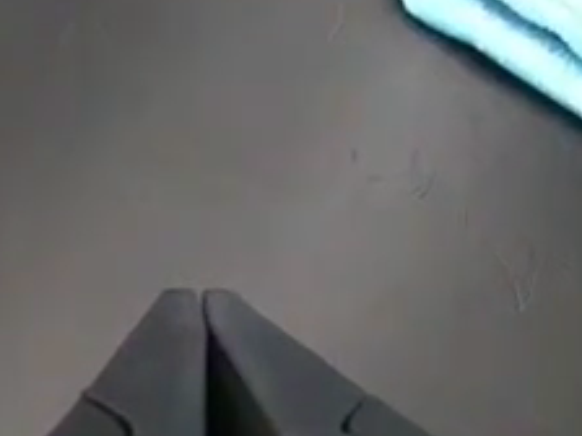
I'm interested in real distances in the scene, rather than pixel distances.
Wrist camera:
Q: Let me check the distance from the spot at pixel [144, 429] to the spot at pixel [289, 234].
A: 27.3 cm
Q: Could you estimate how far the spot at pixel [502, 315] is from the camera?
A: 33.3 cm
Q: Work out how far the spot at pixel [144, 429] is from the camera's viewpoint.
A: 6.8 cm
Q: depth of the spot at pixel [193, 419]
A: 7.1 cm
